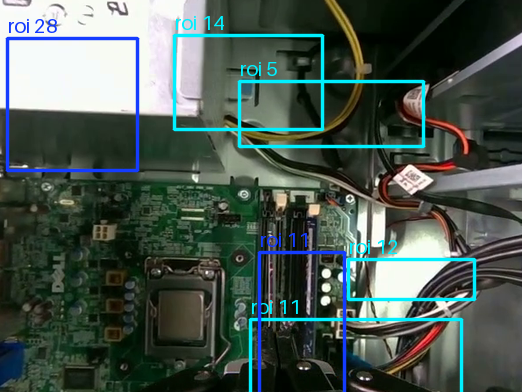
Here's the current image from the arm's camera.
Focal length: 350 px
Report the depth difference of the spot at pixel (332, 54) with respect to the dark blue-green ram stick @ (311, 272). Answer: The spot at pixel (332, 54) is farther by 36 millimeters.
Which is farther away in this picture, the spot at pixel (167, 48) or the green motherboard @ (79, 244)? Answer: That would be the green motherboard @ (79, 244).
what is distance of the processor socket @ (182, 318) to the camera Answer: 225 millimeters.
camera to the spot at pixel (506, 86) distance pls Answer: Roughly 166 millimeters from the viewpoint.
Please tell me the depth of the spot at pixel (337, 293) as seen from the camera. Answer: It's about 232 millimeters away.
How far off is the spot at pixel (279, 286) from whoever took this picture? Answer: I'd say 230 millimeters.
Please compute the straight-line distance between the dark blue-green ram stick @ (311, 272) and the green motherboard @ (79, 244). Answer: roughly 152 millimeters
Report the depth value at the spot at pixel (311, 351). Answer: The depth is 220 millimeters.
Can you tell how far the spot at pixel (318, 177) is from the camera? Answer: Estimated at 238 millimeters.
